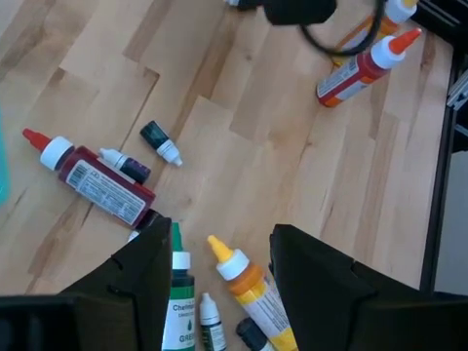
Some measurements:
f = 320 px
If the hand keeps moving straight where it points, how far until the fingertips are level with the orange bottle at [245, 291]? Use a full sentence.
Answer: Only counting the approach direction, the orange bottle at [245, 291] is forward of the fingertip plane by 0.124 m.
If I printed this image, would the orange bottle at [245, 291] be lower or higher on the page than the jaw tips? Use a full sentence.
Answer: The orange bottle at [245, 291] is lower in the image.
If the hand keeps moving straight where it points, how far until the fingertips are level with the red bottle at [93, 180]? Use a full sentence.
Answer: Only counting the approach direction, the red bottle at [93, 180] is forward of the fingertip plane by 0.139 m.
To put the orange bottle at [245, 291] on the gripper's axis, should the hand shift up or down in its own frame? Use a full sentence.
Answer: To aim directly at the orange bottle at [245, 291], the end effector must shift, in its own frame, down.
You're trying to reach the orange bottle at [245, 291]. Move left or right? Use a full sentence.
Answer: Horizontally, the orange bottle at [245, 291] is offset from the gripper to the right.
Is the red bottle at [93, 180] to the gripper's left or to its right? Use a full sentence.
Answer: To bring the tool in line with the red bottle at [93, 180], nudge it left.
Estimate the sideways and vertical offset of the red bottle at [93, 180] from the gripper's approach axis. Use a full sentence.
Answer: To center the red bottle at [93, 180] on the tool axis, the gripper moves 0.093 m to the left and 0.032 m down.
